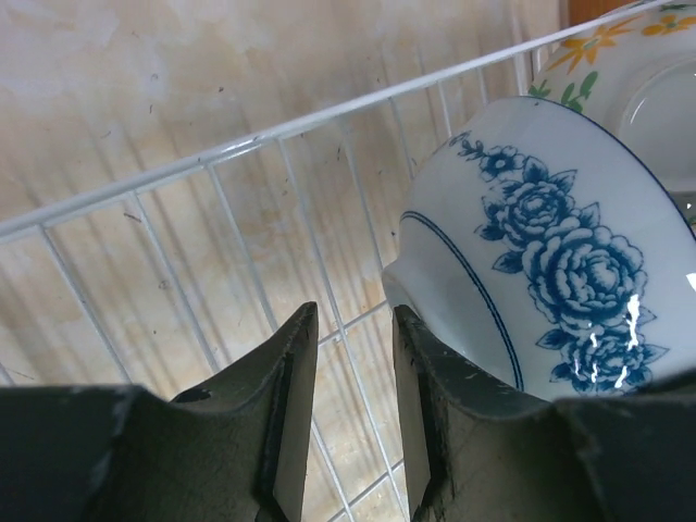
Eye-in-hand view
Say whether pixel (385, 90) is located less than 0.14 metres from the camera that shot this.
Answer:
no
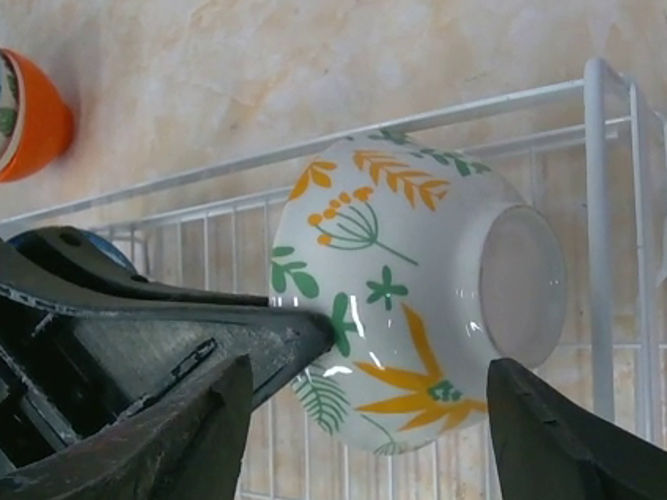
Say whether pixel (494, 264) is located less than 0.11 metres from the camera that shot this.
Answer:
no
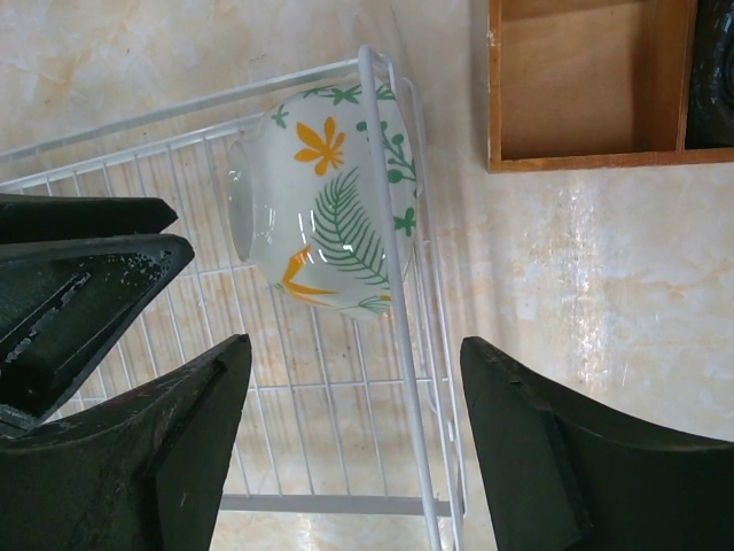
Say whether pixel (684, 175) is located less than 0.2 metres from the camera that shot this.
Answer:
no
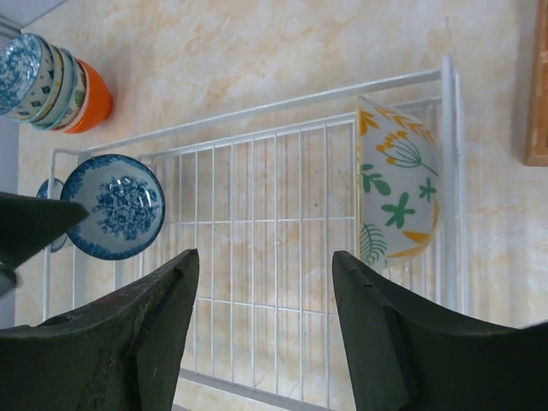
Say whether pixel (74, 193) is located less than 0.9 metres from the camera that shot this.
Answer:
yes
